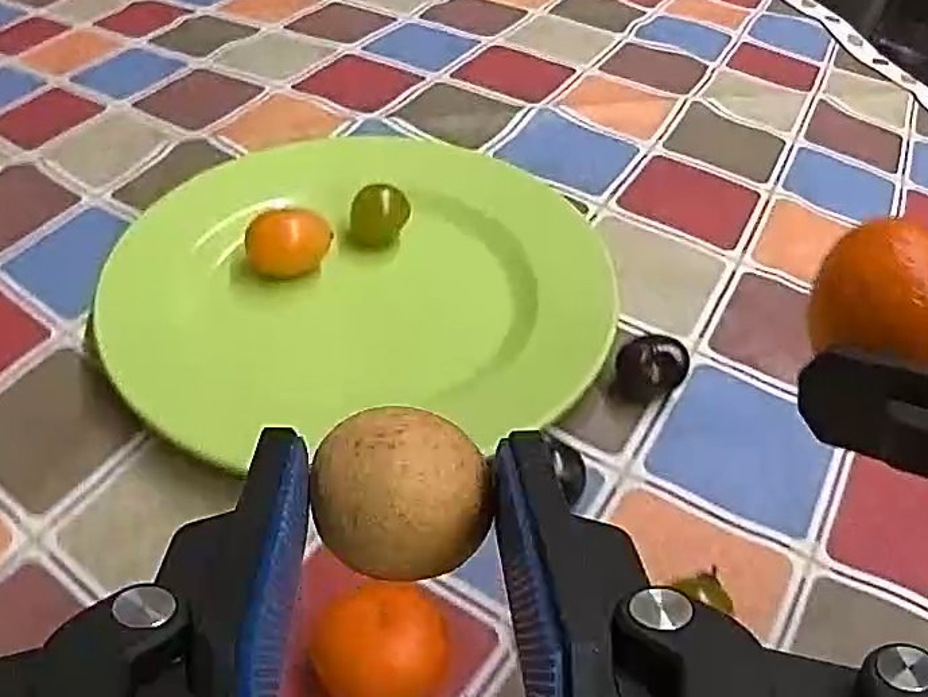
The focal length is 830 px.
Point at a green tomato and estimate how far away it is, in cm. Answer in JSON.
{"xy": [376, 212], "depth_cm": 36.8}
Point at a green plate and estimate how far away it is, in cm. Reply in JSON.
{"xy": [488, 316], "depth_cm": 34.1}
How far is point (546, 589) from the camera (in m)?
0.083
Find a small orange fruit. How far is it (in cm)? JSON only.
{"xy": [892, 291], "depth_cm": 12.7}
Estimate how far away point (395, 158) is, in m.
0.417
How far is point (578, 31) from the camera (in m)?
0.602
